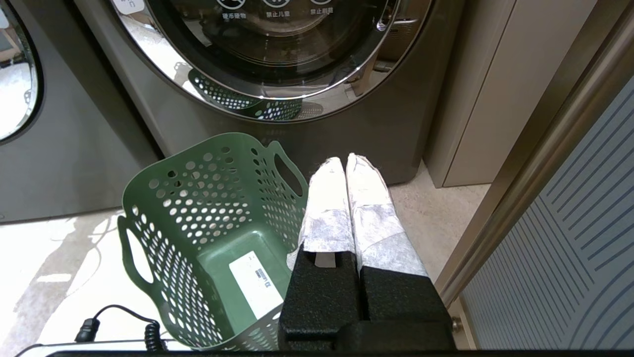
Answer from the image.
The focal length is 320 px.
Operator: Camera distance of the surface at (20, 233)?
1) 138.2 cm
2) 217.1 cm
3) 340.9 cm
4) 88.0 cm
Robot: 4
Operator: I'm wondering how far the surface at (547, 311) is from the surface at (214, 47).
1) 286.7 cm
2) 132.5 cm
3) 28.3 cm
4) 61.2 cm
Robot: 4
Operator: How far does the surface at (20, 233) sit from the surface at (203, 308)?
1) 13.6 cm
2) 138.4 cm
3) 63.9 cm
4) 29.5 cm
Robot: 3
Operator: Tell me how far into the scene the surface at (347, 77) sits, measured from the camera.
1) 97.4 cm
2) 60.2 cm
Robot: 2
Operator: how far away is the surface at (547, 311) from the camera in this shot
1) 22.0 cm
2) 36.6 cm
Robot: 2
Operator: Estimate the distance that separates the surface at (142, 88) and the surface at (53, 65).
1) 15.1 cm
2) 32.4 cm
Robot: 1
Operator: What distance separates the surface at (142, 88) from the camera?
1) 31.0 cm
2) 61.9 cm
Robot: 2
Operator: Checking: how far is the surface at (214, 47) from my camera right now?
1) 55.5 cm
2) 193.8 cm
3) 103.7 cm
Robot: 1
